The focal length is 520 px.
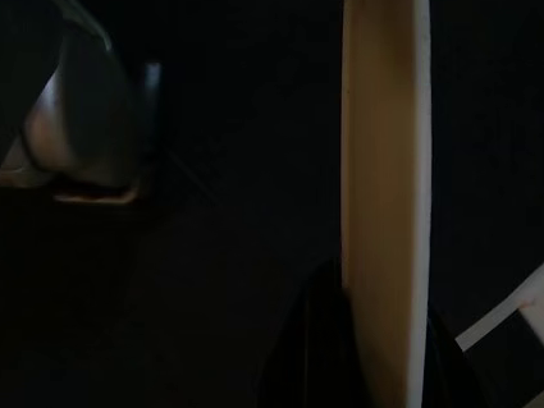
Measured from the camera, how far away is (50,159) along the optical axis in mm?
276

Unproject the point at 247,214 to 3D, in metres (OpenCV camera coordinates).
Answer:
(-0.026, 0.011, 0.564)

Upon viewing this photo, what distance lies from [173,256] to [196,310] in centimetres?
6.7

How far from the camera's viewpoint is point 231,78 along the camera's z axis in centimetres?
55.0

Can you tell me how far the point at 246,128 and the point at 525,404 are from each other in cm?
59.4

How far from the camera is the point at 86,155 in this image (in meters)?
0.296

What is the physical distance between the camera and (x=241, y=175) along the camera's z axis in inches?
22.10

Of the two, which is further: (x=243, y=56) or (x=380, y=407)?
(x=243, y=56)

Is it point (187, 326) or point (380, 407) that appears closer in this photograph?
point (380, 407)

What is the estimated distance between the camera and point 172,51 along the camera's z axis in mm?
538

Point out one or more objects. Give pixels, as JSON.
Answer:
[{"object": "thin white plate", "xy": [385, 173]}]

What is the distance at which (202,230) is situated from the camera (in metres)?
0.560

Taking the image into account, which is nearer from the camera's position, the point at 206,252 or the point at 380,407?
the point at 380,407

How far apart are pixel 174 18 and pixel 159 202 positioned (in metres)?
0.192

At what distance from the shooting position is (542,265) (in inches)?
27.10

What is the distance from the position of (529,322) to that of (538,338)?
0.105 ft

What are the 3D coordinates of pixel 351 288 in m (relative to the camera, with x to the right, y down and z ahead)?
(0.014, 0.014, 0.088)

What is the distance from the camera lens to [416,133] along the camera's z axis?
0.201 ft
